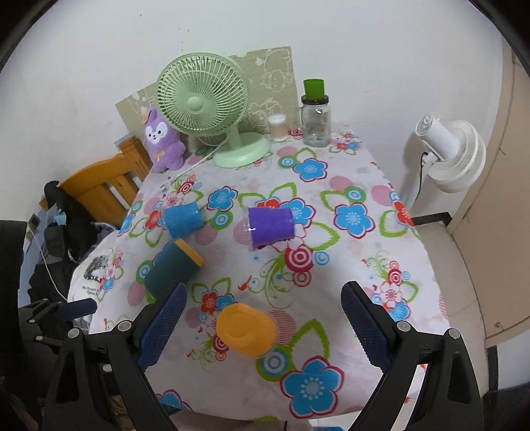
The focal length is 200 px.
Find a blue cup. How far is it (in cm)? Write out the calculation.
Pixel: (182, 220)
Opposite edges: (175, 205), (189, 234)
Apparent size = √((189 - 175)² + (234 - 205)²) = 32 px
True size ≈ 6.7 cm
Depth = focal length · true size / apparent size = 200 · 6.7 / 32 = 41.9 cm
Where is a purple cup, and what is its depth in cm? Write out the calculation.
Pixel: (272, 225)
Opposite edges: (249, 227), (294, 225)
Apparent size = √((294 - 249)² + (227 - 225)²) = 45 px
True size ≈ 7.6 cm
Depth = focal length · true size / apparent size = 200 · 7.6 / 45 = 33.8 cm
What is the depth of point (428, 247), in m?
1.010
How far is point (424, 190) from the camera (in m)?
0.880
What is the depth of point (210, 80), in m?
0.322
